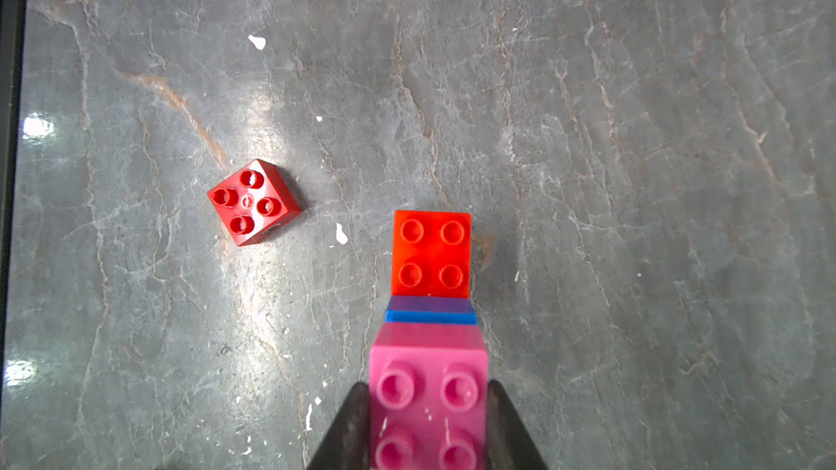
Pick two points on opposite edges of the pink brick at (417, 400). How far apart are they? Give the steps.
True size ~ 3.0 cm
Edge pixels: (371, 398), (485, 403)
Size in the image = sqrt((485 - 371)**2 + (403 - 398)**2) = 114 px
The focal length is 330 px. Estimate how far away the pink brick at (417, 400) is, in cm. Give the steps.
Depth = focal length * true size / size in the image = 330 * 3.0 / 114 = 8.7 cm
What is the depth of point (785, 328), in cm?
19.0
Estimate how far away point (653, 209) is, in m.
0.192
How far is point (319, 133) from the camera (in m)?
0.191
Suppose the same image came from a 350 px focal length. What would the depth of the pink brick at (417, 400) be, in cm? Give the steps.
Depth = focal length * true size / size in the image = 350 * 3.0 / 114 = 9.2 cm
